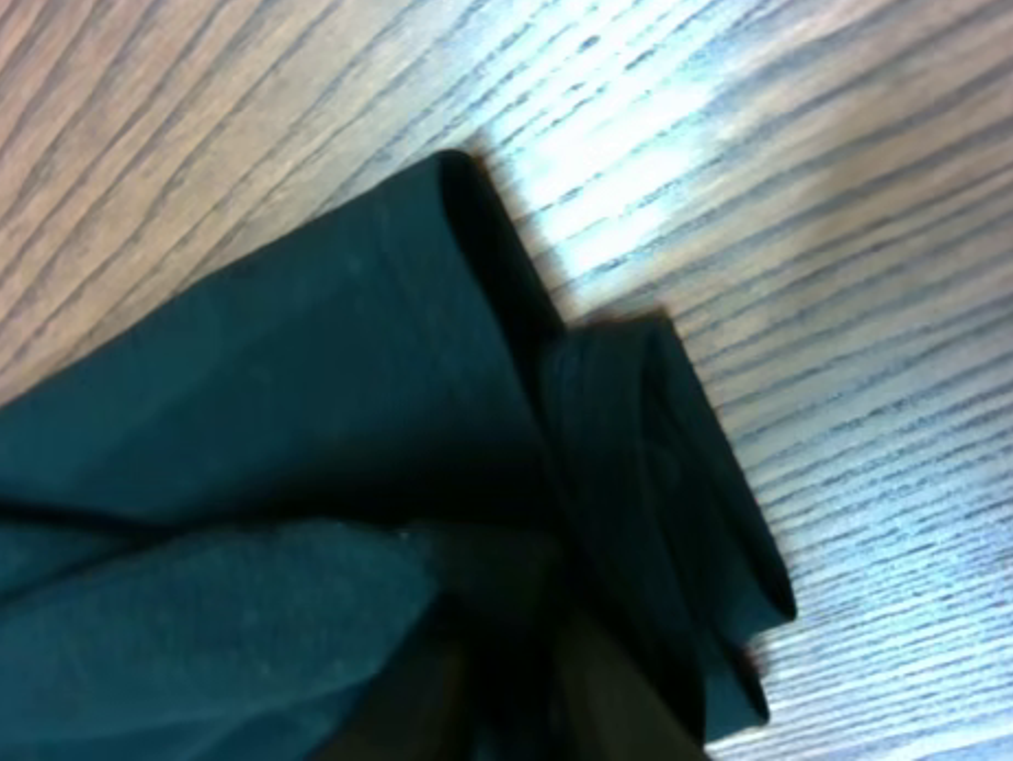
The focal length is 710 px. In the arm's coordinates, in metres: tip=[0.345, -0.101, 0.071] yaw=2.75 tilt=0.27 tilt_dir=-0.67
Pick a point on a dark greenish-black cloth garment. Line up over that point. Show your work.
Dark greenish-black cloth garment: pixel (433, 433)
Where the gripper would land: (589, 413)
Error right in the image ≈ -0.038 m
Error up in the image ≈ -0.011 m
Image right, in the arm's axes = (cos(yaw), sin(yaw)) = (cos(2.75), sin(2.75)) = (-0.924, 0.382)
Image up, in the arm's axes = (-sin(yaw), cos(yaw)) = (-0.382, -0.924)
Move = error right * image right + error up * image up = -0.038 * (-0.924, 0.382) + (-0.011) * (-0.382, -0.924) = (0.039, -0.004) m
Goal = tip + move = (0.345, -0.101) + (0.039, -0.004) = (0.384, -0.105) m
Length of the move = sqrt(0.039^2 + (-0.004)^2) = 0.039 m
Already lined up (within 0.02 m)? 0.039 >= 0.02, so no
